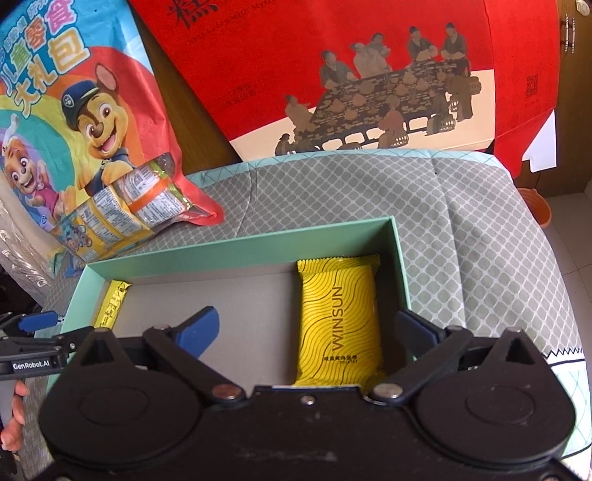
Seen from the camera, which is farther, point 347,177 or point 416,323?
point 347,177

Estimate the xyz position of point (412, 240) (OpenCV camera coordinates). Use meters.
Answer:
(0.100, -0.004, 0.243)

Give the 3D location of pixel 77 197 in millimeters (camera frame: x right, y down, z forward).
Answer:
(-326, -67, 287)

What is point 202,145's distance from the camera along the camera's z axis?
0.359m

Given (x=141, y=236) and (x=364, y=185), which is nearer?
(x=364, y=185)

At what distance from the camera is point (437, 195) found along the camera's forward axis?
0.855 feet

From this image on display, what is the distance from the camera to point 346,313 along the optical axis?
0.197 meters

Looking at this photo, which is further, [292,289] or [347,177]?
[347,177]

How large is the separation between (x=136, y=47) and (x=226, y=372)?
13.98 inches

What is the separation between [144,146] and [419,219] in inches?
12.52

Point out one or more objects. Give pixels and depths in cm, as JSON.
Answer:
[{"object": "flat yellow snack pack", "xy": [340, 318], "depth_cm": 19.5}, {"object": "grey checked cloth", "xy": [463, 237], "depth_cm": 22.7}, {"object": "red gift bag", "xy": [370, 74], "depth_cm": 25.8}]

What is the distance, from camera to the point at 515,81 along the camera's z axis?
0.241m

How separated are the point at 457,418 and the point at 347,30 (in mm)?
310

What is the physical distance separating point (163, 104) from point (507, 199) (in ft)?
1.338

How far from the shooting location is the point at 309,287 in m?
0.217

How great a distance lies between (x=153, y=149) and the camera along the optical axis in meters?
0.277

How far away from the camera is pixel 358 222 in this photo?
0.663 ft

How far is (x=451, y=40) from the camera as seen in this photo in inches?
8.19
